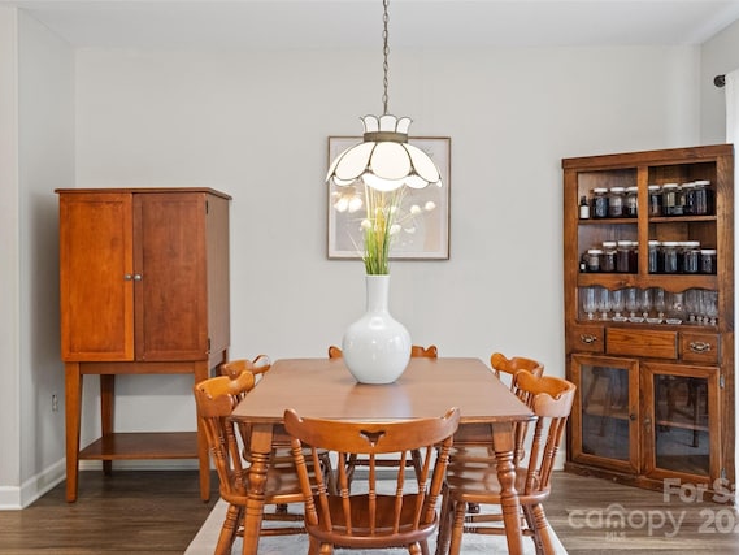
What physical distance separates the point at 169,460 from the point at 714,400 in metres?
3.24

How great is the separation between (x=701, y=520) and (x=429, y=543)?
1.38m

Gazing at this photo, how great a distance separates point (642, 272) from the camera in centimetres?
428

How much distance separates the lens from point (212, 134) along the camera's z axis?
186 inches

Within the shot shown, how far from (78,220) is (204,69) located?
1.29m

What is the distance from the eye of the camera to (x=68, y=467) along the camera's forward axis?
160 inches

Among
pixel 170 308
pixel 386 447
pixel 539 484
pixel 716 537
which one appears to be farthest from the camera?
pixel 170 308

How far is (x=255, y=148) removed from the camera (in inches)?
186

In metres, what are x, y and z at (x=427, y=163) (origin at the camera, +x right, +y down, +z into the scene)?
(0.23, -0.45, 2.95)

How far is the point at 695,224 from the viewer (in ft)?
14.5

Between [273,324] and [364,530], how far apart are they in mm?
2507

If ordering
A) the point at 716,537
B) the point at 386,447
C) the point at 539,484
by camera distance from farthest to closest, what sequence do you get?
the point at 716,537 > the point at 539,484 > the point at 386,447

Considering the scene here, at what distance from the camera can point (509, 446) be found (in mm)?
2500

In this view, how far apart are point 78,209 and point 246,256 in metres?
1.04

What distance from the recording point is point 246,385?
10.1 ft

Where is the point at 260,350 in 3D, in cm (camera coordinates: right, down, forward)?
(-69, 46, 476)

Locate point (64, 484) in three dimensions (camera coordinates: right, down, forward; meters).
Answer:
(-1.79, 1.21, 4.45)

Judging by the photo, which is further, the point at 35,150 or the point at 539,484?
the point at 35,150

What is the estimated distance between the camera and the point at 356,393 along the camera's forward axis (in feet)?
9.39

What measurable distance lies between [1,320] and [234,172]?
158 cm

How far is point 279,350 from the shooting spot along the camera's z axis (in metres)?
4.76

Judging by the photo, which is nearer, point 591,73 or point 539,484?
point 539,484

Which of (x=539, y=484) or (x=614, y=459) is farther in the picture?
(x=614, y=459)
